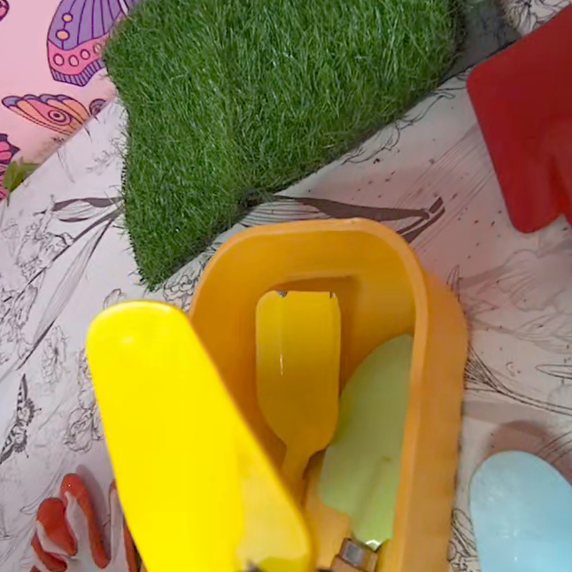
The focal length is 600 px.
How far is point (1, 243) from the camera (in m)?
0.792
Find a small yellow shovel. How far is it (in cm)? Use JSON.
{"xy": [295, 371], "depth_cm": 35.2}
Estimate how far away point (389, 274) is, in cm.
32.5
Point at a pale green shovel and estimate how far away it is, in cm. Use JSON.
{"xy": [373, 436], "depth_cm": 31.8}
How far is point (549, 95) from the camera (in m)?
0.289
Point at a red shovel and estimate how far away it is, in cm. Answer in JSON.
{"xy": [561, 123], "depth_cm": 28.3}
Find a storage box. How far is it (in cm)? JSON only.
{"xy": [443, 382], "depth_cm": 26.7}
